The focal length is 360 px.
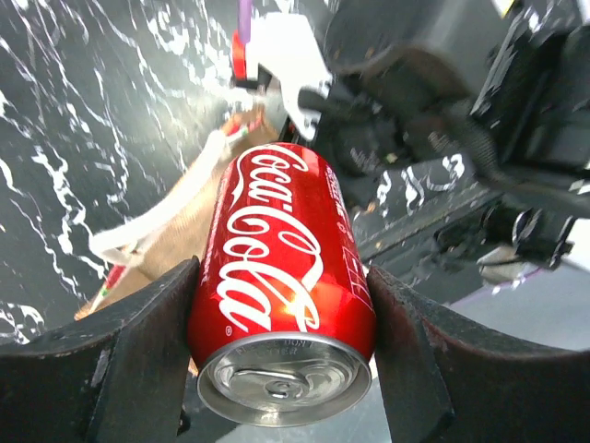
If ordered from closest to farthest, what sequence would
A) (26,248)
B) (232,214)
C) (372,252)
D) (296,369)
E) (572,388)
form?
(572,388) < (296,369) < (232,214) < (26,248) < (372,252)

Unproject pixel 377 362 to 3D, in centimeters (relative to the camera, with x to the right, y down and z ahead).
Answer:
(2.9, 4.5, 11.8)

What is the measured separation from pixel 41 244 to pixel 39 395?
16.27 inches

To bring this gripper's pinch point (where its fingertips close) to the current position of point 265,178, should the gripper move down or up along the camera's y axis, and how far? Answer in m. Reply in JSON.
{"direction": "up", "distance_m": 0.037}

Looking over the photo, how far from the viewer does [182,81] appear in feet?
1.314

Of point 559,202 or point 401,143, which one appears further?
point 401,143

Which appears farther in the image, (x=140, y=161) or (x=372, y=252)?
(x=372, y=252)

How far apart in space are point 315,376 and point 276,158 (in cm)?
9.0

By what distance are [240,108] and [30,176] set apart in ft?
0.778

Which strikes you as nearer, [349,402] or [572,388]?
[572,388]

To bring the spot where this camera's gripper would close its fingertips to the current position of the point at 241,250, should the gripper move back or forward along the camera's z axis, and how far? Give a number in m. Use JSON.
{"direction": "back", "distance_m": 0.034}

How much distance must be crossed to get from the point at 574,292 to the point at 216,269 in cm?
69.6

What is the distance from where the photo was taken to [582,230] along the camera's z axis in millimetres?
377

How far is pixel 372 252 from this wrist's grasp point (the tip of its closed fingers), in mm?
365

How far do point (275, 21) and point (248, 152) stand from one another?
11.4 cm

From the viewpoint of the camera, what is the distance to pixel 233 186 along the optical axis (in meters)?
0.150

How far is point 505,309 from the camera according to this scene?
56.2 centimetres

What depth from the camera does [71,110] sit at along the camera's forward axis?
1.245 feet

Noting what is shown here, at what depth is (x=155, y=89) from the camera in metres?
0.395

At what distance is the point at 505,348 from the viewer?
64mm

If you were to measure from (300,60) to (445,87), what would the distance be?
0.095m

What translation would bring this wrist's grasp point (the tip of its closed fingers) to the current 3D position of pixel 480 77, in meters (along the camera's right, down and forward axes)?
(0.086, -0.082, 0.007)

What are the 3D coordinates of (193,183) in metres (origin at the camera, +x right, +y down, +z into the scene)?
(-0.049, -0.021, 0.185)

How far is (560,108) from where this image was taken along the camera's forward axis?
0.159 meters

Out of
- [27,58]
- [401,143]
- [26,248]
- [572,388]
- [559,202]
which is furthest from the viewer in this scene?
[26,248]

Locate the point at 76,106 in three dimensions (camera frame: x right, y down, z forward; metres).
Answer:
(-0.225, -0.125, 0.380)

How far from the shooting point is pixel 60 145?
0.383m
